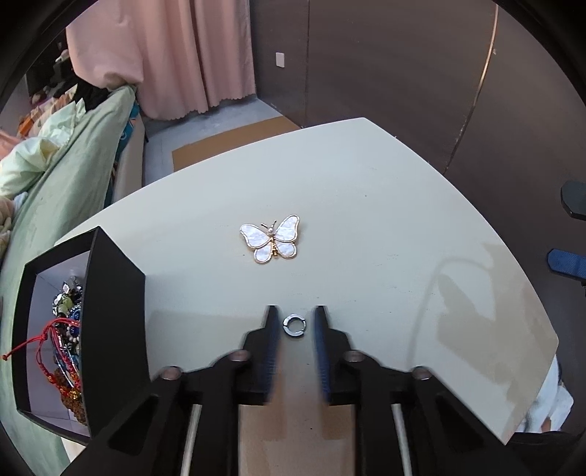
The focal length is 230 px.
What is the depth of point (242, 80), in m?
1.111
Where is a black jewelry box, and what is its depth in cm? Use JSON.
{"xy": [112, 354], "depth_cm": 7.6}
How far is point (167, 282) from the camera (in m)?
0.136
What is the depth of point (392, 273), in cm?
13.8
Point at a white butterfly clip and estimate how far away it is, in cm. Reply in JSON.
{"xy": [271, 243], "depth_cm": 14.7}
